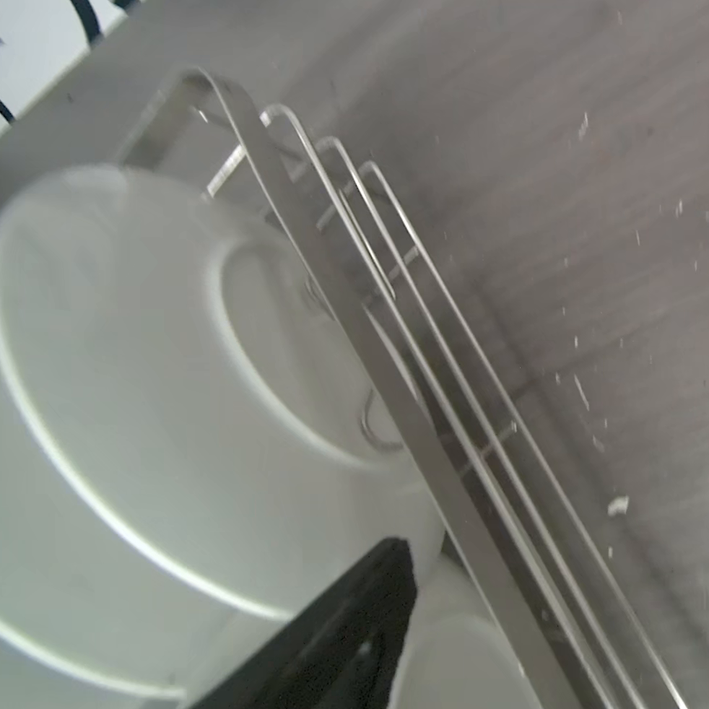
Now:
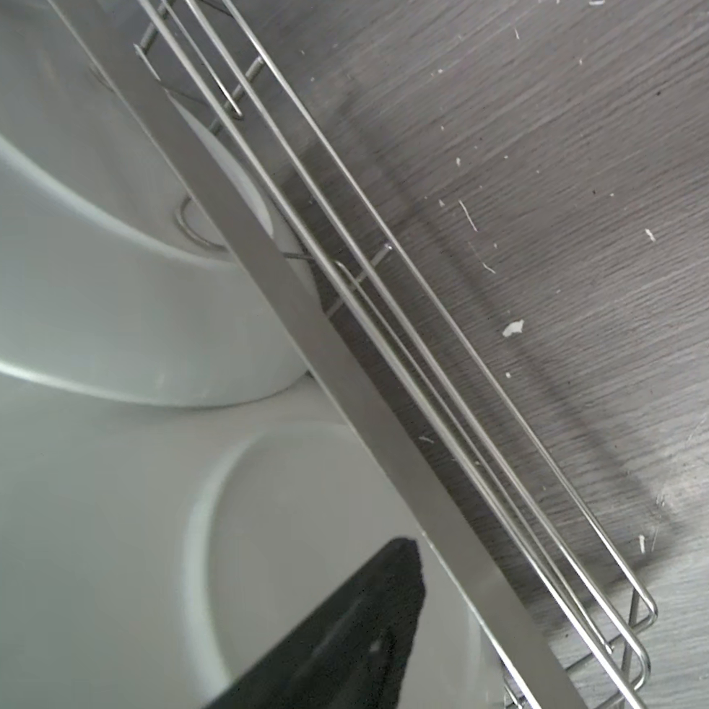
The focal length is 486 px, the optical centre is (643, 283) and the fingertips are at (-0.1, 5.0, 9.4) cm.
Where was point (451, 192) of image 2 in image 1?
[567, 369]
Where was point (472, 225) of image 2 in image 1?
[585, 402]
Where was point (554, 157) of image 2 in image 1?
[668, 347]
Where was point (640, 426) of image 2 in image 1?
out of view
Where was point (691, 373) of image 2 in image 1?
out of view
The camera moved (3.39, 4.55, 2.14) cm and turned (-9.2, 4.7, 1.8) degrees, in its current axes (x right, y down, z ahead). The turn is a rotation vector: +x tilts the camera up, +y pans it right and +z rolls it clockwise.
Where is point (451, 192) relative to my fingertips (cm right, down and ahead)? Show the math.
In image 1: (567, 369)
Lens distortion: small, but non-square pixels can throw off triangulation
Depth by eye ≈ 24.2 cm
Right of the camera ≈ -9.5 cm
Down from the camera ≈ -4.3 cm
Offset = (right, down, depth) − fingertips = (-9.5, -4.3, 24.2) − (-0.1, 5.0, 9.4) = (-9.4, -9.3, 14.8) cm
Between the fingers? no
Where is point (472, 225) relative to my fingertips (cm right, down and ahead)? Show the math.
In image 1: (585, 402)
Lens distortion: small, but non-square pixels can throw off triangulation
Depth by eye ≈ 24.1 cm
Right of the camera ≈ -8.5 cm
Down from the camera ≈ -2.7 cm
Offset = (right, down, depth) − fingertips = (-8.5, -2.7, 24.1) − (-0.1, 5.0, 9.4) = (-8.4, -7.7, 14.7) cm
Between the fingers? no
